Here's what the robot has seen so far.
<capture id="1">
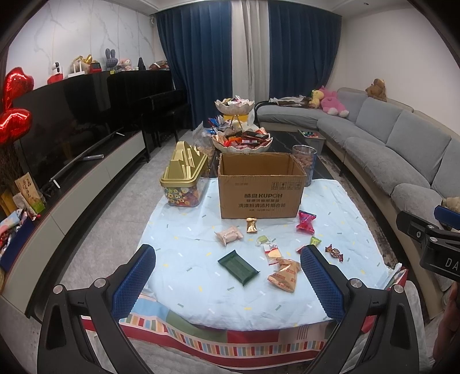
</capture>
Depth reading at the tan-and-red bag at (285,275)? 34.1cm.
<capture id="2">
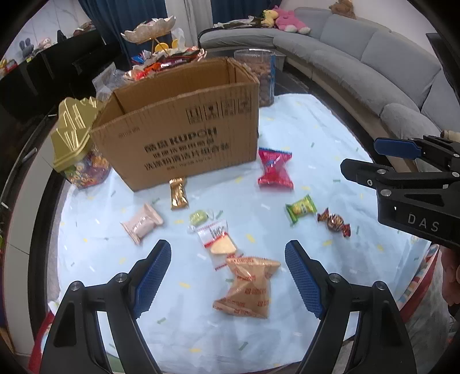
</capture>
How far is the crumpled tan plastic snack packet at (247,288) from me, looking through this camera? 17.3cm.
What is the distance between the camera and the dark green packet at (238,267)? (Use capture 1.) 39.4cm.
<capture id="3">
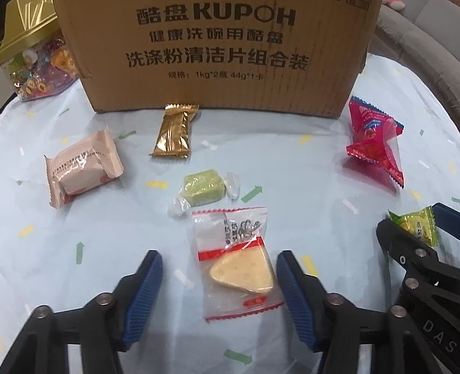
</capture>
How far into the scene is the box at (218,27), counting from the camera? 12.7cm.
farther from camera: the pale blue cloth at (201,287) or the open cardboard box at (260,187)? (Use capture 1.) The open cardboard box.
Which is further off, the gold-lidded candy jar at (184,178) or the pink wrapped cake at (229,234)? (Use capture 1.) The gold-lidded candy jar.
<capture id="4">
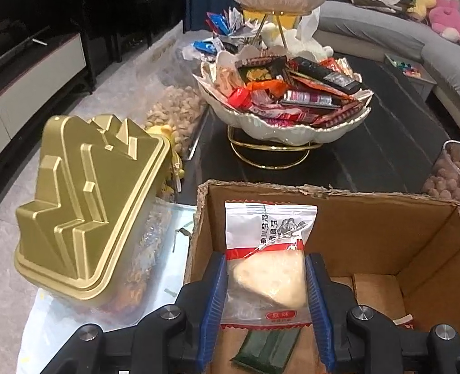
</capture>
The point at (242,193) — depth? 21.2cm.
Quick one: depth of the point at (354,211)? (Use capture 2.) 24.0cm.
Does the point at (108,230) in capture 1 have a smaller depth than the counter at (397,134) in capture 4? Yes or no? No.
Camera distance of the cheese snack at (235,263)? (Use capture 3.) 11.5cm.
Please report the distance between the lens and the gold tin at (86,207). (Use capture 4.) 22.2cm.
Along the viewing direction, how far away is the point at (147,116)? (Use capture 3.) 18.7cm.
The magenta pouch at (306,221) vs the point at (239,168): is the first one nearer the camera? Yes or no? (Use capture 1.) Yes.
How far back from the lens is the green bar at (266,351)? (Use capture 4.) 23.4cm.
